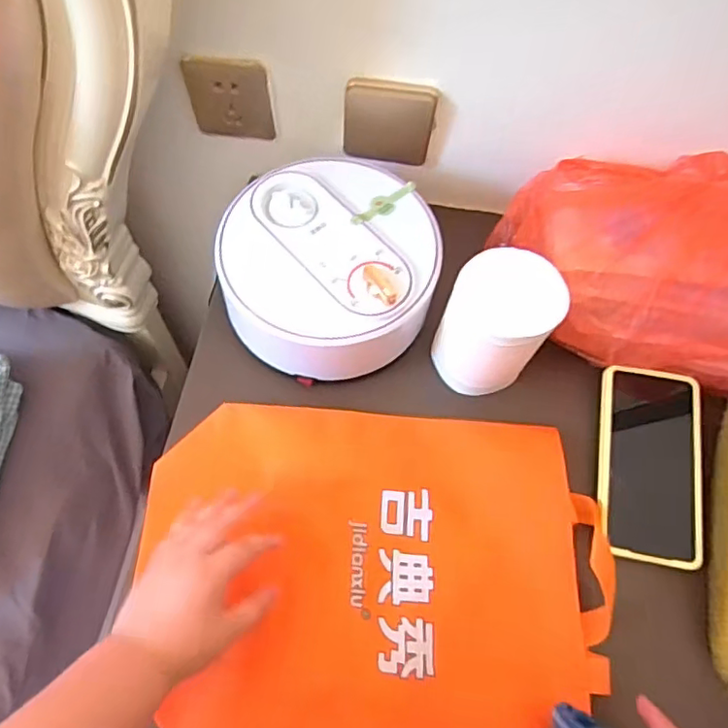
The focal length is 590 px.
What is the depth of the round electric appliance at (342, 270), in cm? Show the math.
Opposite edges: (214, 266), (442, 266)
True size ~ 21.6 cm
Size in the image = 442 - 214 = 228 px
Depth = focal length * true size / size in the image = 590 * 21.6 / 228 = 55.9 cm
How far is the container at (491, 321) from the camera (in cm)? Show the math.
Opposite edges: (542, 256), (443, 382)
True size ~ 13.9 cm
Size in the image = sqrt((542 - 443)**2 + (382 - 256)**2) = 160 px
Depth = focal length * true size / size in the image = 590 * 13.9 / 160 = 51.3 cm
